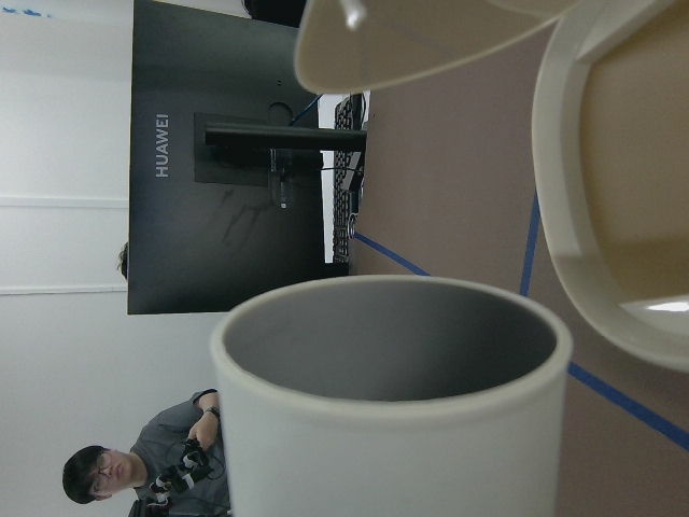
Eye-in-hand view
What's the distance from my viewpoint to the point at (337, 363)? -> 158 mm
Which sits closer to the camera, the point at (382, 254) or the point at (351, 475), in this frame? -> The point at (351, 475)
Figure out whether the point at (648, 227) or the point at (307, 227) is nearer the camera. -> The point at (648, 227)
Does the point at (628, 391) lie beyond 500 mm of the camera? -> No
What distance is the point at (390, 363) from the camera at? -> 158 mm
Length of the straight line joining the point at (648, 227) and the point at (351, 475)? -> 142 mm
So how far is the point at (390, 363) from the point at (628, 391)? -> 232 mm
